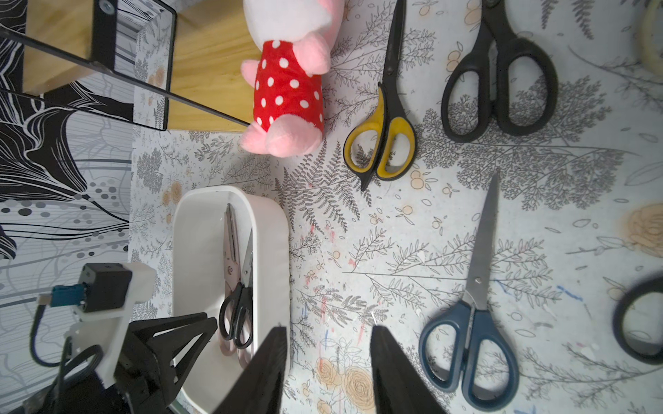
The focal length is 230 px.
### Sweeping sideways from the photo's centre, which direction gets you to the blue scissors at (482, 331) before you hit the edge, left or right?
[A] right [B] left
A

### If this photo were rotated 180 degrees, which would then sit nearer the top edge, the blue scissors at (482, 331) or the black-handled scissors at (514, 48)?
[A] the black-handled scissors [B] the blue scissors
B

